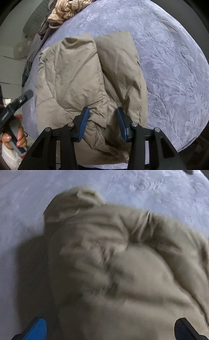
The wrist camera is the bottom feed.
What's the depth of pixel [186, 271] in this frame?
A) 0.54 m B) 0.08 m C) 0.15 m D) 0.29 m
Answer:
C
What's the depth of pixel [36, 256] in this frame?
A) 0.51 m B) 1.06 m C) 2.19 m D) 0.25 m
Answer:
D
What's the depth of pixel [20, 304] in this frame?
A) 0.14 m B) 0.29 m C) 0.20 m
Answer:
C
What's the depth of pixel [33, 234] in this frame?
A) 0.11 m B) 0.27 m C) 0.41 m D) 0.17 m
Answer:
B
